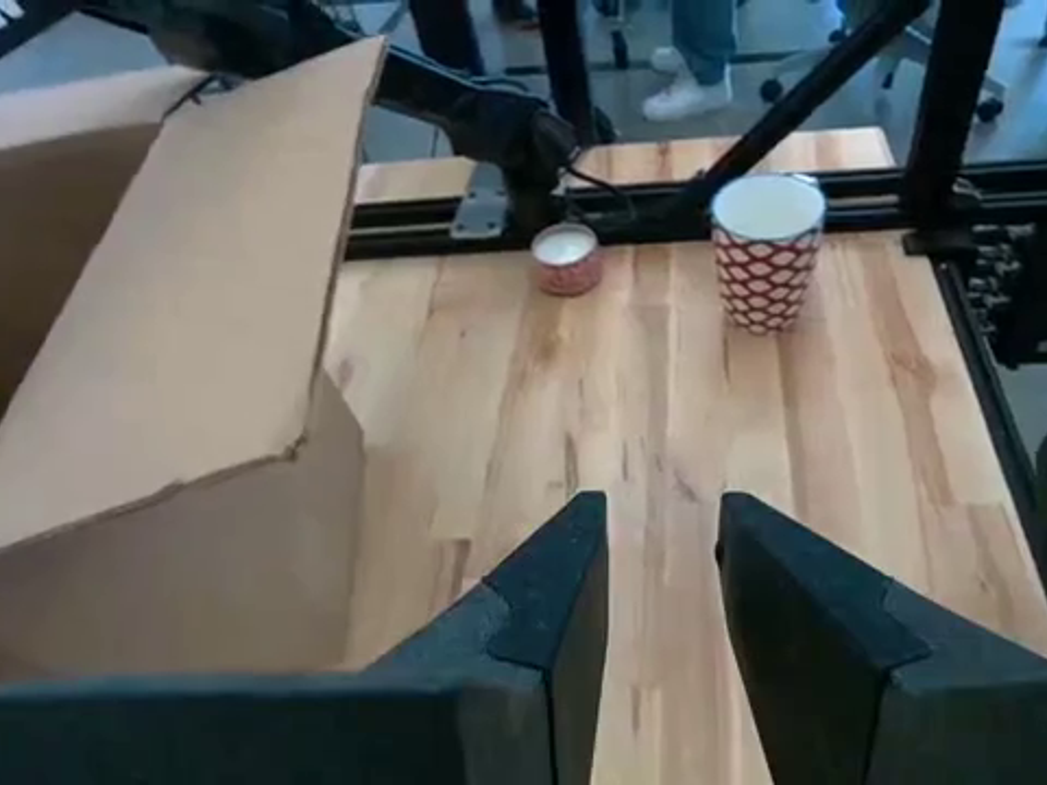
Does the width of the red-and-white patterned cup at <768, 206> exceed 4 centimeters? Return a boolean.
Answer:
True
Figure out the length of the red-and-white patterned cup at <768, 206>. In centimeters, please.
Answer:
12.5 centimeters.
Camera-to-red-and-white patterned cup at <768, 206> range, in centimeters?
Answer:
54.4 centimeters.
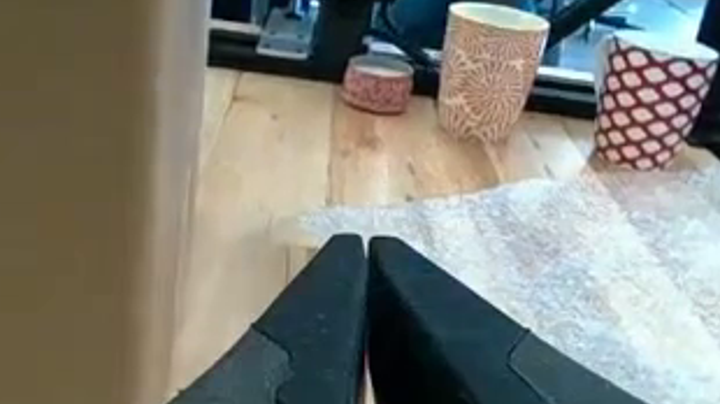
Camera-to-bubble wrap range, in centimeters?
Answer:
47.5 centimeters.
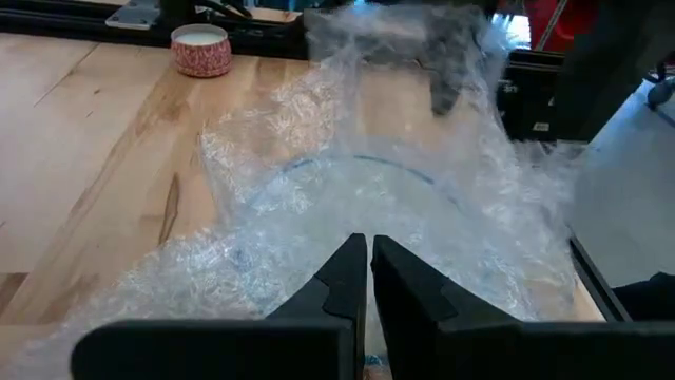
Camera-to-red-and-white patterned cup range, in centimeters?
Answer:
28.5 centimeters.
